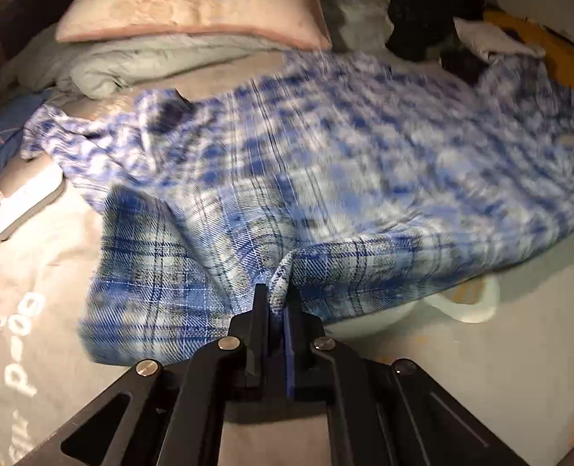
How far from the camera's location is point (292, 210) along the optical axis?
184mm

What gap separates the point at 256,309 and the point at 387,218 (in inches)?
4.88

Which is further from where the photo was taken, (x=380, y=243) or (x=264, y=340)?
(x=380, y=243)

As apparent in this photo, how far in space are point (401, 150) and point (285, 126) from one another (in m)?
0.13

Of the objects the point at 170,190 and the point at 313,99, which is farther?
the point at 313,99

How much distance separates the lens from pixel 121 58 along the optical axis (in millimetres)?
434

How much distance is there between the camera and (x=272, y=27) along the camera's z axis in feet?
1.51

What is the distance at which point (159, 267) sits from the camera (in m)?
0.14

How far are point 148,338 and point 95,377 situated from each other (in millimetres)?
58

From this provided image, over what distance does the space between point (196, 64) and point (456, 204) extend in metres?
0.59

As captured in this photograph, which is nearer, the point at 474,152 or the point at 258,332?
the point at 258,332

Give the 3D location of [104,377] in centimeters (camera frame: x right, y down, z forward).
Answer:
(-10.7, 8.9, 11.2)

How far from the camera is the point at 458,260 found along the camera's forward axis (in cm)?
13.4

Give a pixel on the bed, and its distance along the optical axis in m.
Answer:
[465,366], 0.111 m

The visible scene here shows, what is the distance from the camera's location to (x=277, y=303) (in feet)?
0.36

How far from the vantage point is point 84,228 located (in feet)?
0.62

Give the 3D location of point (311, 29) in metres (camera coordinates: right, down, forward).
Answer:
(0.062, -0.457, 0.465)

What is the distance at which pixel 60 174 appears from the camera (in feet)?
0.77
